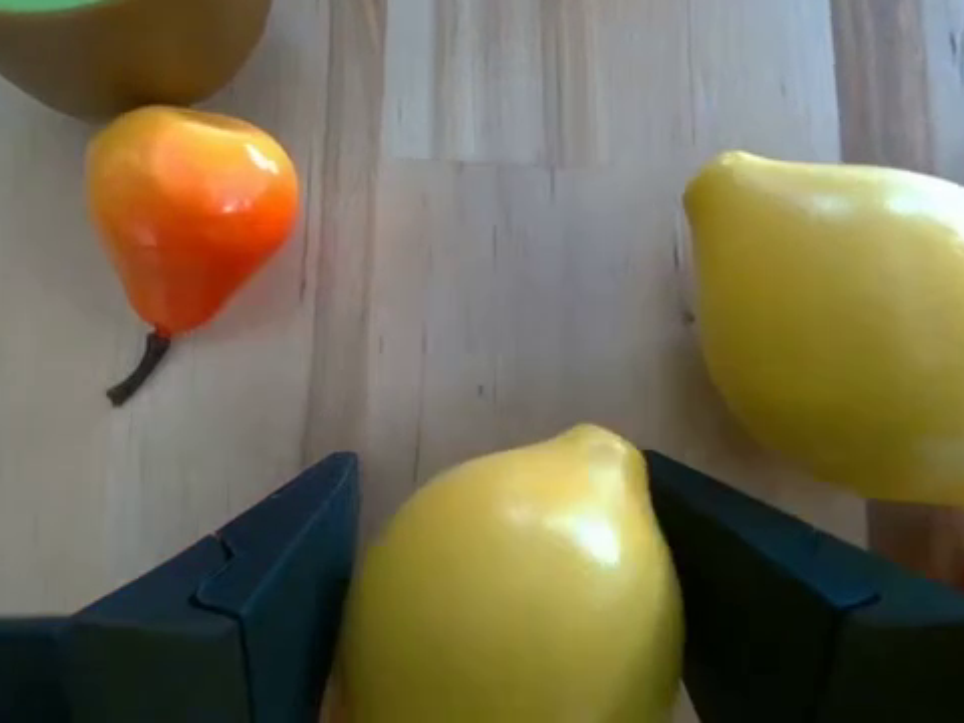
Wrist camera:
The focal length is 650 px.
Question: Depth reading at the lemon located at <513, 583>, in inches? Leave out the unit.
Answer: 2.8

